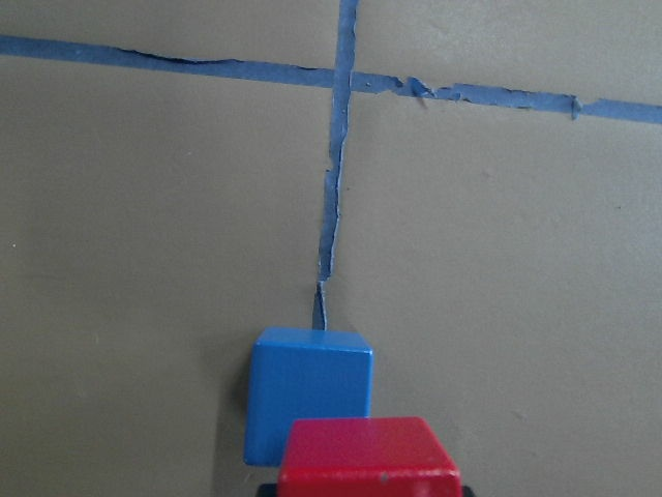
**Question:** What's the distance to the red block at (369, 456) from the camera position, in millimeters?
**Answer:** 141

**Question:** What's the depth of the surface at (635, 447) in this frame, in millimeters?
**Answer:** 255

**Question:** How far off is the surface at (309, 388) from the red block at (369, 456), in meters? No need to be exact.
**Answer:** 0.06

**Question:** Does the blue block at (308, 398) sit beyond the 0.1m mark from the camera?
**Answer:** Yes

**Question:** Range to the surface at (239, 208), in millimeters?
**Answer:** 246

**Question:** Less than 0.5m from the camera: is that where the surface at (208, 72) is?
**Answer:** Yes

